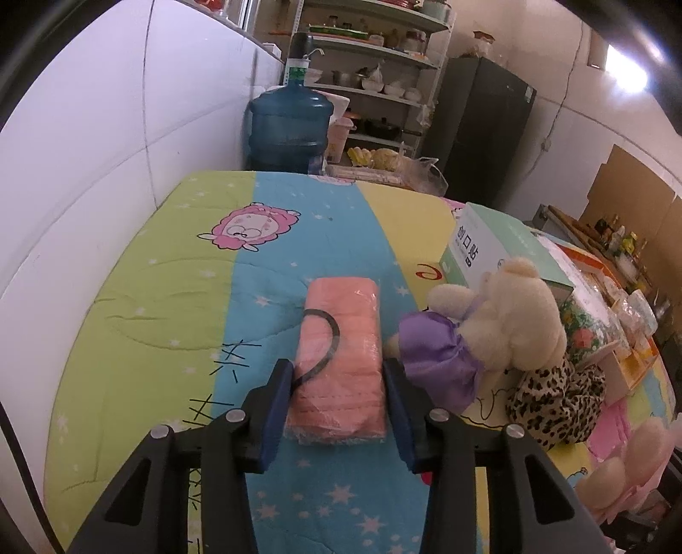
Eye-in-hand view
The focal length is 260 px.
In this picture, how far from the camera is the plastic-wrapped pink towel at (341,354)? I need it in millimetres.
Somewhere near 120 millimetres.
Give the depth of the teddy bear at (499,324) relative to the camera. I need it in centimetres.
Its depth is about 10.8 centimetres.
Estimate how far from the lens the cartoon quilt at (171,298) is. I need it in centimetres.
Looks like 15.1 centimetres.
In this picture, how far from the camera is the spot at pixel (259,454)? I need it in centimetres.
The depth is 6.5 centimetres.
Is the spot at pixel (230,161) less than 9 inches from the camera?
No.
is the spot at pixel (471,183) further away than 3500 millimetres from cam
No.
